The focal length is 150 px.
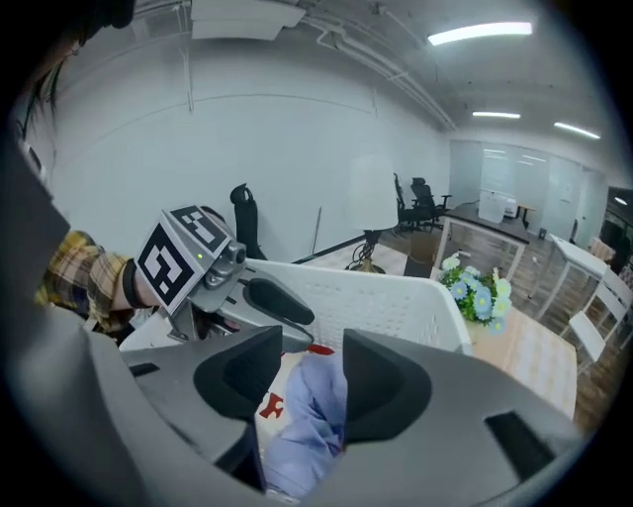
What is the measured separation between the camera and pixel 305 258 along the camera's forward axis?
1897 mm

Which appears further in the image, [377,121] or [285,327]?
[377,121]

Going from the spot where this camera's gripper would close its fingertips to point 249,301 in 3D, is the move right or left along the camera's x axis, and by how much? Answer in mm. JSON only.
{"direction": "left", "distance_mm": 59}

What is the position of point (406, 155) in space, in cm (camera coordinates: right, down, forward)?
(168.5, -182.3, 227.4)

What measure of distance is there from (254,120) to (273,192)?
761 mm

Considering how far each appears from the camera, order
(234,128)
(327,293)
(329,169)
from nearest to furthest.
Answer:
(327,293) → (234,128) → (329,169)

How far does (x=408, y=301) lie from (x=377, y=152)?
2.497 meters

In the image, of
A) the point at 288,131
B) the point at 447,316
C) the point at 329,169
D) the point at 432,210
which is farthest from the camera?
the point at 432,210

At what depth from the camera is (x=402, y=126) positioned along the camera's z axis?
200.2 centimetres

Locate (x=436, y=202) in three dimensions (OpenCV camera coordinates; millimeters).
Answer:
(3329, -1394, 3400)

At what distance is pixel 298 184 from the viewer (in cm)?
155.4

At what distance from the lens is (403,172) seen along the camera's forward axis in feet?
7.696

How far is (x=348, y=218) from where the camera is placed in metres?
0.363

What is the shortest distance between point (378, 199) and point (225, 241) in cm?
31.7

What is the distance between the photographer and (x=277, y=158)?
1347 millimetres

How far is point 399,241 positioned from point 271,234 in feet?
6.076

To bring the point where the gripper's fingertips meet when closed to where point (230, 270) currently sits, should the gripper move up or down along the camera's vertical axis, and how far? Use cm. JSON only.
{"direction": "up", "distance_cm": 3.4}

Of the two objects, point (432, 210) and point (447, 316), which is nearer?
point (447, 316)

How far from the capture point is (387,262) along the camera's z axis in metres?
0.565

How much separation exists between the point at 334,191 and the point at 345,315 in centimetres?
182.6

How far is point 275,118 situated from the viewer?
3.841 ft

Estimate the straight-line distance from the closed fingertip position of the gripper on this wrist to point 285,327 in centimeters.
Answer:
4.1

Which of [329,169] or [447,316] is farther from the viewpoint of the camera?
[329,169]

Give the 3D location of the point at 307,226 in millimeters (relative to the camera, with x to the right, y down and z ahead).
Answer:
(-133, -316, 1788)

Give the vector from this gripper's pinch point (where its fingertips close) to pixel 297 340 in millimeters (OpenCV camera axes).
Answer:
(-14, 35, 28)

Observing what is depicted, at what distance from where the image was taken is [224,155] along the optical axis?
1.083 meters

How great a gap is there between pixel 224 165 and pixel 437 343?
166.4 cm
